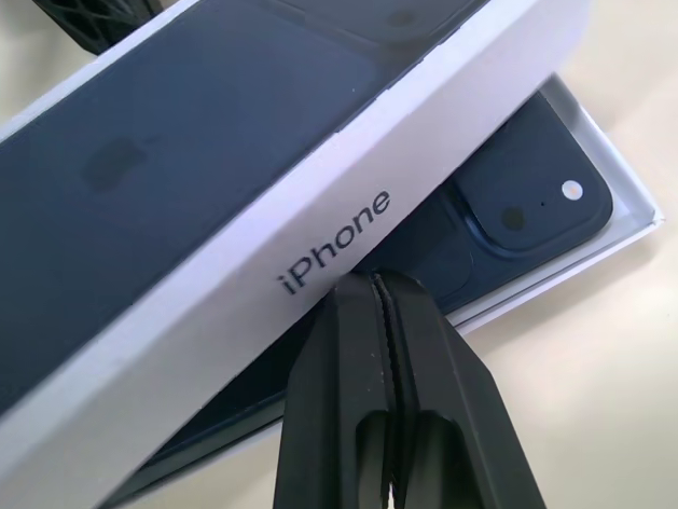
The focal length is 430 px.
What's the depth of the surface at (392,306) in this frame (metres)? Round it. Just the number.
0.07
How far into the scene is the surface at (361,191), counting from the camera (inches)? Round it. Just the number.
3
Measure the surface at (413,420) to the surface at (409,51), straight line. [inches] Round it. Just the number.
3
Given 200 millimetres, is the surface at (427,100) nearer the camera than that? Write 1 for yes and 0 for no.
1
